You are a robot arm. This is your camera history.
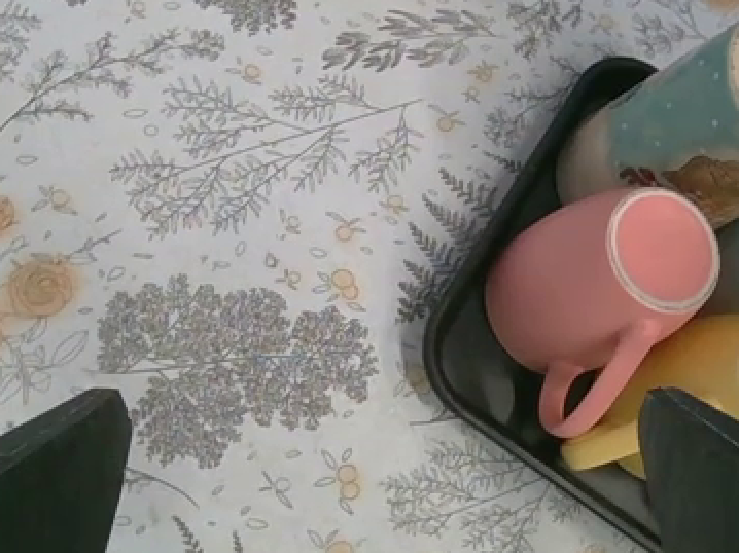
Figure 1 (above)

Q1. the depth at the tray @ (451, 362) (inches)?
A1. roughly 17.7 inches

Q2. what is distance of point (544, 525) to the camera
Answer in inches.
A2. roughly 17.5 inches

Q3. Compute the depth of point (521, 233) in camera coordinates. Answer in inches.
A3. roughly 18.9 inches

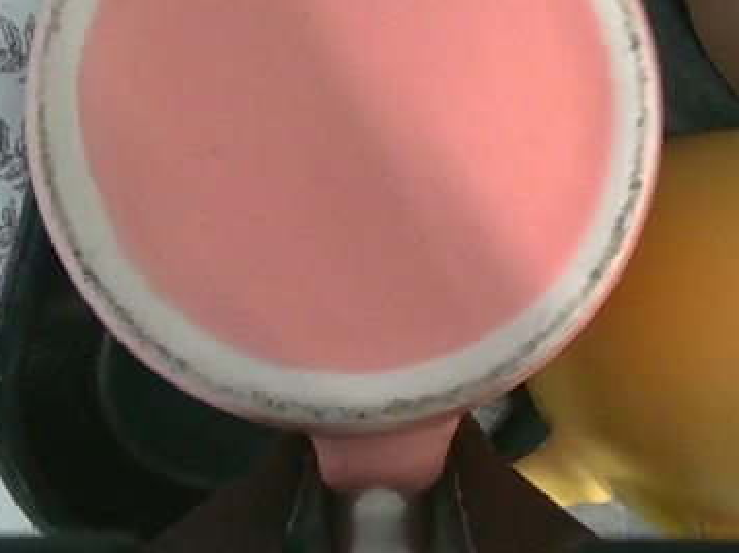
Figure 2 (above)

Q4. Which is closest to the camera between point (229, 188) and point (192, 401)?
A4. point (229, 188)

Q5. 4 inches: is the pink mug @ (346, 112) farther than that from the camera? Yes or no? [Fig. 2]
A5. no

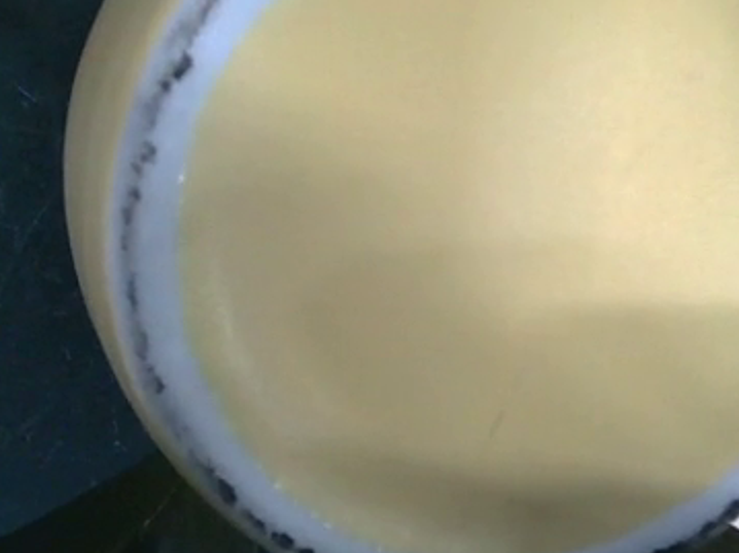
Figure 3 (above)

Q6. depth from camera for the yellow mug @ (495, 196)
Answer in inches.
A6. roughly 2.7 inches

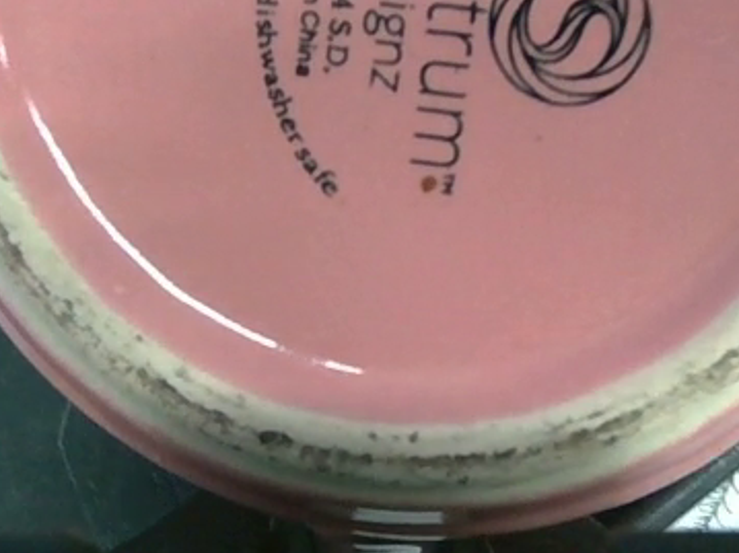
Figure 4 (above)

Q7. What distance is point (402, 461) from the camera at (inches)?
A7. roughly 2.8 inches

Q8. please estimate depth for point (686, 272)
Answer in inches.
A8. roughly 2.7 inches

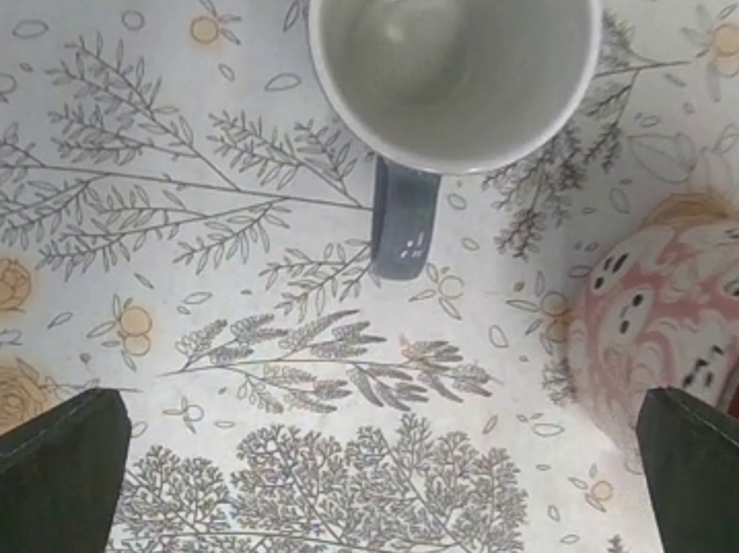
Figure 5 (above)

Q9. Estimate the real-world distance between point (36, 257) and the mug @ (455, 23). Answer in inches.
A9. roughly 6.2 inches

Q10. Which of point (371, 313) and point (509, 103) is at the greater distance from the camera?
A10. point (371, 313)

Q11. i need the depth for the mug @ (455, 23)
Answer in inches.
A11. roughly 11.4 inches

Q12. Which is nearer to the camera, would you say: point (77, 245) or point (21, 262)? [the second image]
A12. point (77, 245)

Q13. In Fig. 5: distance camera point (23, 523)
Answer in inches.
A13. roughly 4.2 inches

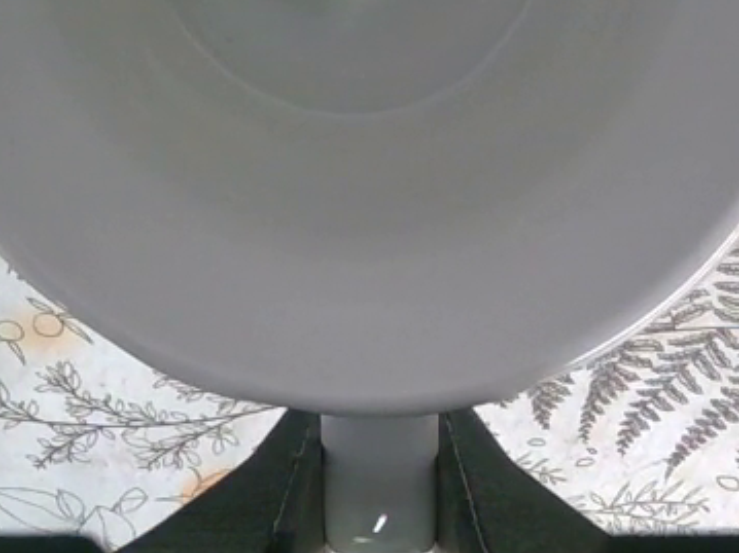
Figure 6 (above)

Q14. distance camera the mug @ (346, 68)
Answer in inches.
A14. roughly 4.8 inches

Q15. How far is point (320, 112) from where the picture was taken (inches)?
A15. roughly 4.8 inches

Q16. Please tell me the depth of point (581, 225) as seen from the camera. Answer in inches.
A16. roughly 3.9 inches

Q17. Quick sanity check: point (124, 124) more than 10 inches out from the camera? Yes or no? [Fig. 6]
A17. no

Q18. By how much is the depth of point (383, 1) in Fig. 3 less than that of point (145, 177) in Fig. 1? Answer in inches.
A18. 14.4 inches

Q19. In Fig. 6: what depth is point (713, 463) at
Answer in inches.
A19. roughly 9.7 inches

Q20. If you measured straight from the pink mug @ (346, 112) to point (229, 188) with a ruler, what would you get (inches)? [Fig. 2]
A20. roughly 0.5 inches

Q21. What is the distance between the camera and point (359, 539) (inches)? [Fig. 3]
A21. roughly 2.8 inches

